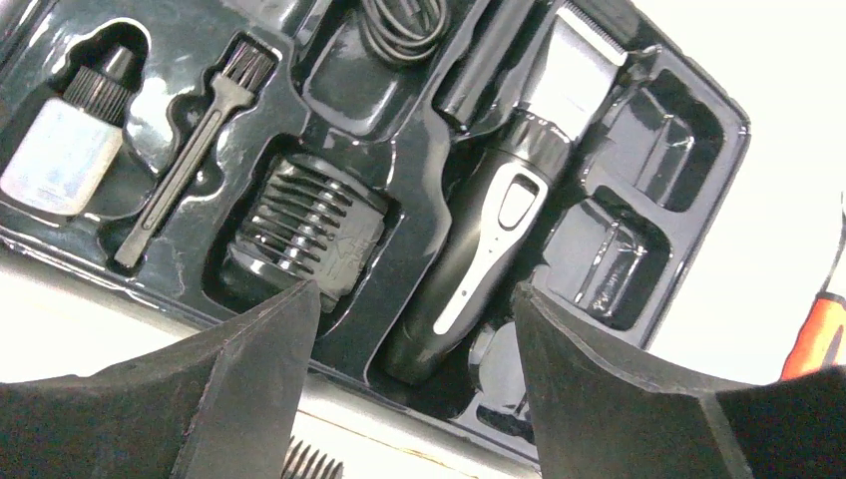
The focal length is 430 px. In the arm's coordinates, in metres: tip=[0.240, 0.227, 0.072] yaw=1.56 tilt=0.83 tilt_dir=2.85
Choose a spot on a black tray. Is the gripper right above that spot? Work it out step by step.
Black tray: at (409, 235)
Spot straight below the gripper: (403, 283)
Offset right in the picture ≈ 0.002 m
Offset up in the picture ≈ 0.018 m
Picture right, in the arm's axes = (cos(yaw), sin(yaw)) = (cos(1.56), sin(1.56)) = (0.011, 1.000)
Picture up, in the arm's axes = (-sin(yaw), cos(yaw)) = (-1.000, 0.011)
Move = offset right * picture right + offset up * picture up = 0.002 * (0.011, 1.000) + 0.018 * (-1.000, 0.011) = (-0.018, 0.002) m
Goal = tip + move = (0.240, 0.227) + (-0.018, 0.002) = (0.222, 0.229) m
Length of the move = sqrt((-0.018)^2 + 0.002^2) = 0.018 m
Lined up (within 0.02 m)? 0.018 < 0.02, so yes
